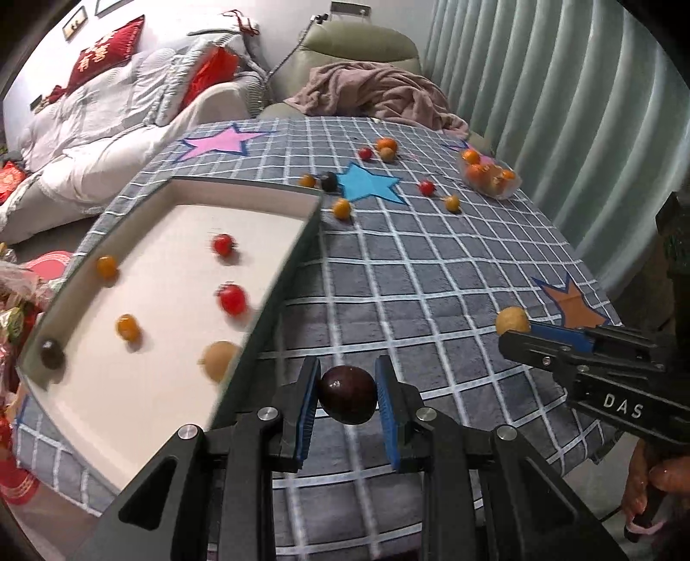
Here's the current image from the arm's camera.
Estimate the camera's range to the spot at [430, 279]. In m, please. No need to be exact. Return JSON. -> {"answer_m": 0.24}
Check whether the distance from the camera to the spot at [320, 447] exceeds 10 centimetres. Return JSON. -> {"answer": true}
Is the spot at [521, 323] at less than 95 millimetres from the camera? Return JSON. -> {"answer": false}
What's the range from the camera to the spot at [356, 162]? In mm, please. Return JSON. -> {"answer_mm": 392}
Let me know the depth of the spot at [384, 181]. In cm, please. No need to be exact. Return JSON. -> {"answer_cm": 36}
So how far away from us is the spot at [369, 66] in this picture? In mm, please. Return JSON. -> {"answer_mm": 821}
